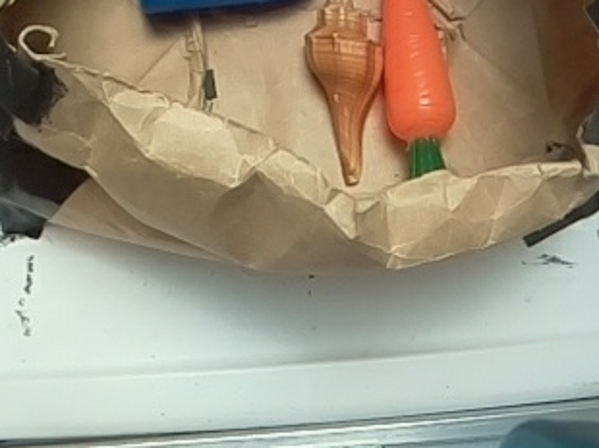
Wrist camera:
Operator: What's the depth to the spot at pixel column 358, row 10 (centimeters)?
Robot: 32 centimeters.
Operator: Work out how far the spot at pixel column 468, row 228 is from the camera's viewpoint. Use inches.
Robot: Close to 9 inches.
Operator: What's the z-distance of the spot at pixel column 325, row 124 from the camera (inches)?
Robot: Approximately 13 inches.
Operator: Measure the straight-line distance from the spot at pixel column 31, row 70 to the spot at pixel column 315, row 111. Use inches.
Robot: Around 6 inches.
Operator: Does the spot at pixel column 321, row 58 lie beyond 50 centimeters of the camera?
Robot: No
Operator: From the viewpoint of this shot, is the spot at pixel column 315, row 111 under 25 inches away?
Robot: Yes
